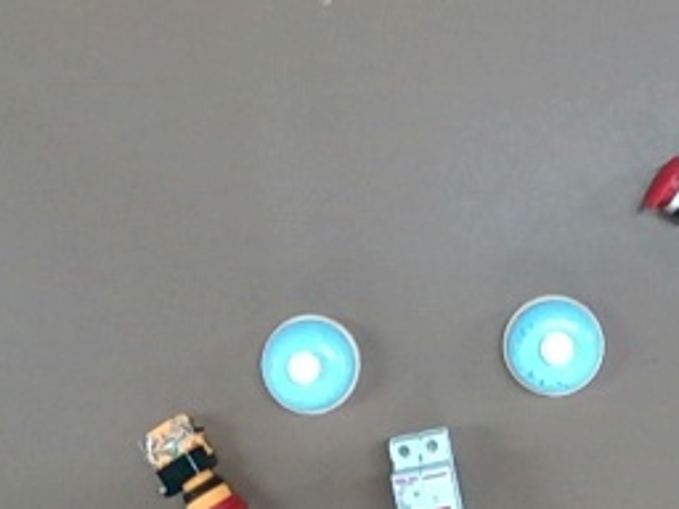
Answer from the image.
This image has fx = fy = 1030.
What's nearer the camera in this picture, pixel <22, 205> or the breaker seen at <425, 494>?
the breaker seen at <425, 494>

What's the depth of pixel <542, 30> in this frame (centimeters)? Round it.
The depth is 67cm.

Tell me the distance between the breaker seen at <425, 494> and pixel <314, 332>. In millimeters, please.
It's about 125mm.

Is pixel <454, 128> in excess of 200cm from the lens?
Nope.

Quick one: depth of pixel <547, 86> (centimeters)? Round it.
Somewhere near 66cm.

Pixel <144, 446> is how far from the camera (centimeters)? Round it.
Close to 69cm.

